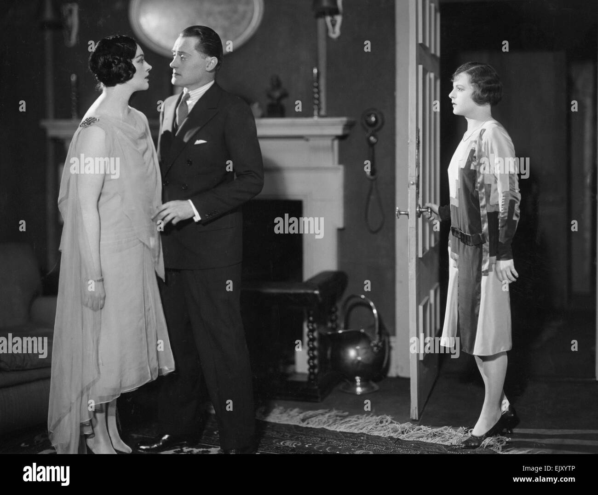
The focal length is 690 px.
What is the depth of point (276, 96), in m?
4.039
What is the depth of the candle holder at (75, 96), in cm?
401.2
